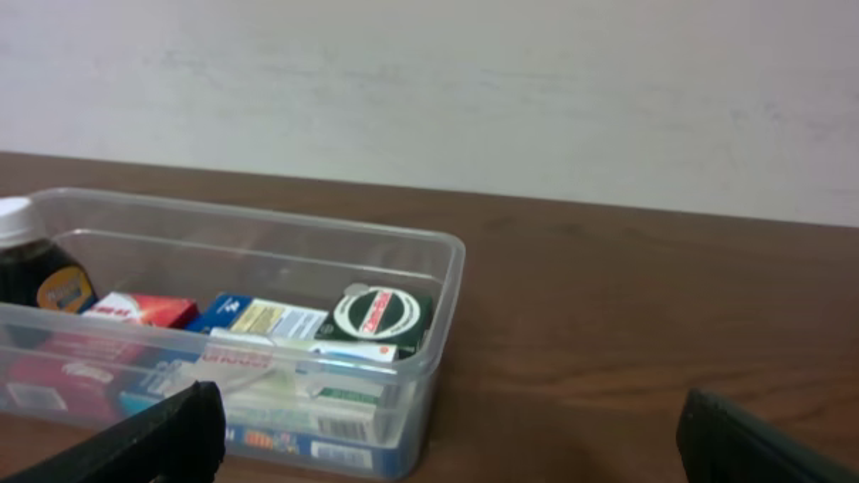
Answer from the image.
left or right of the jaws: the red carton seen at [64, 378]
Left

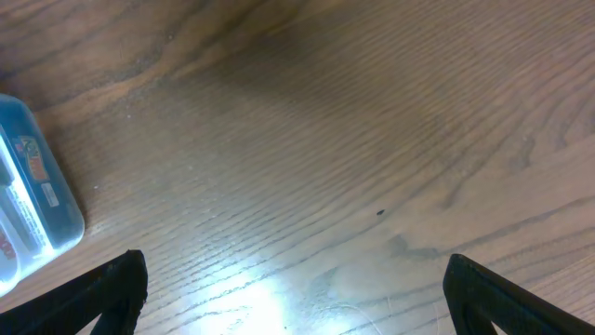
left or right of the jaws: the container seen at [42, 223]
Left

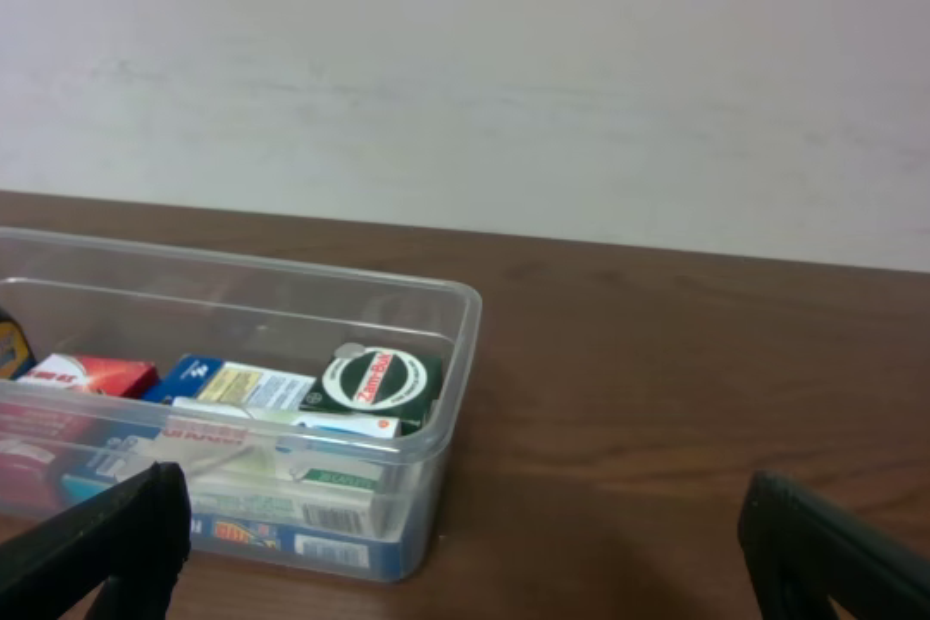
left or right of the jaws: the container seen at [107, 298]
Left

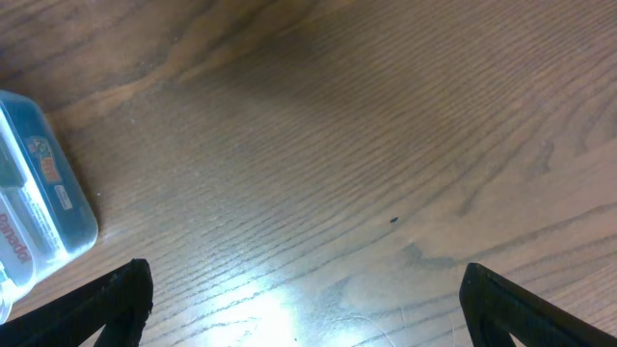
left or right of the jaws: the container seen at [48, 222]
Left

